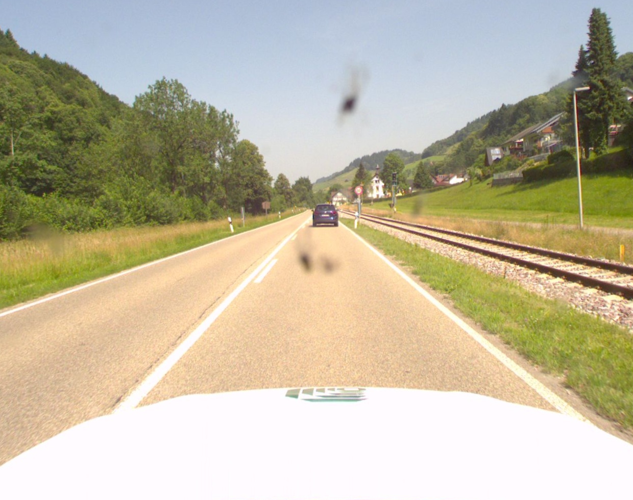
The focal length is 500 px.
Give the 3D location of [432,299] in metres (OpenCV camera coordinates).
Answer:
(1.86, 0.77, 8.09)

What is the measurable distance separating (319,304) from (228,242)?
1670 cm

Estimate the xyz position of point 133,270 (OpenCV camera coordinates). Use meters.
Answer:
(-4.91, 0.51, 13.37)

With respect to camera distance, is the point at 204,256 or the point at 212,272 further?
the point at 204,256

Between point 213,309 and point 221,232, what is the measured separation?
22526 millimetres

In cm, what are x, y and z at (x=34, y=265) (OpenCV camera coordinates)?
(-633, 31, 1120)

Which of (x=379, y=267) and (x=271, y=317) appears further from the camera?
(x=379, y=267)

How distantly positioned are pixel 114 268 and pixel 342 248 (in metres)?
7.95

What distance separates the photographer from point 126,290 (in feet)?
32.1

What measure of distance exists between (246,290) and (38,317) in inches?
132

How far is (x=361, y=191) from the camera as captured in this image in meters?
37.8

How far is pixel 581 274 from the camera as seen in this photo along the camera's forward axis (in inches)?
461

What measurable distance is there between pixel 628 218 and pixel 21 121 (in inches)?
2246

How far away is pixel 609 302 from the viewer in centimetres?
829

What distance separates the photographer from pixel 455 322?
21.5 ft

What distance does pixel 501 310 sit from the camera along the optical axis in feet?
22.9

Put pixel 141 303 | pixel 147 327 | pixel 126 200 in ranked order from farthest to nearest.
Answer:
pixel 126 200 → pixel 141 303 → pixel 147 327

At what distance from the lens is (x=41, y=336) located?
20.4 feet

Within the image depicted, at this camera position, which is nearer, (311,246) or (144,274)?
(144,274)

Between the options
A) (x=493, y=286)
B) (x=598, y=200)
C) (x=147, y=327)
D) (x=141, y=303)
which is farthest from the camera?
(x=598, y=200)

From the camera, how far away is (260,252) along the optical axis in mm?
17228

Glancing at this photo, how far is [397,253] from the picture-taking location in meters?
15.8

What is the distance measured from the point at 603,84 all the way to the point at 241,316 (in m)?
58.1
